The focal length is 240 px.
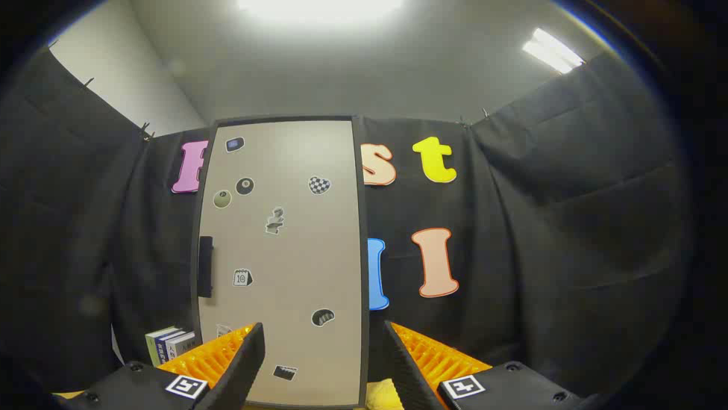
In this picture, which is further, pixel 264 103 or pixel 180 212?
pixel 264 103

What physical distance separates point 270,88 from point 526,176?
190.7 centimetres

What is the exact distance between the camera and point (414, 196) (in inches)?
42.44

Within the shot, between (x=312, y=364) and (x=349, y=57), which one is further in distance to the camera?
(x=349, y=57)

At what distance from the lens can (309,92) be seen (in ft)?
5.86

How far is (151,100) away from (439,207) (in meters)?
2.05

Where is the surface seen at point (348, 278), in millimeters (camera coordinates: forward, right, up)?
(469, -28, -169)

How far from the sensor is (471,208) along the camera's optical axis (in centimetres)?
99.3

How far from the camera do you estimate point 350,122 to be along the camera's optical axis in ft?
1.95

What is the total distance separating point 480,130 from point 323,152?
0.89 meters

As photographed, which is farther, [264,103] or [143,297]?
[264,103]

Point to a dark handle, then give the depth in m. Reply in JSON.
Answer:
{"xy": [205, 266], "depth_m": 0.415}

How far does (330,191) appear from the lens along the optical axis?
1.718 ft

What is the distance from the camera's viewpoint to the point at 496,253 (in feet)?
2.87

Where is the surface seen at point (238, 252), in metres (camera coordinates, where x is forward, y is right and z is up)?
(0.448, -0.258, -0.108)

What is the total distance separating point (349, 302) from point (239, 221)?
0.994 ft

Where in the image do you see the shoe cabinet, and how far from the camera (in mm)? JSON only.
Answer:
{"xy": [286, 265], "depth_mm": 458}

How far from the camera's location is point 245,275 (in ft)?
1.43

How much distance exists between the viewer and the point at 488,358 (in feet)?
2.38
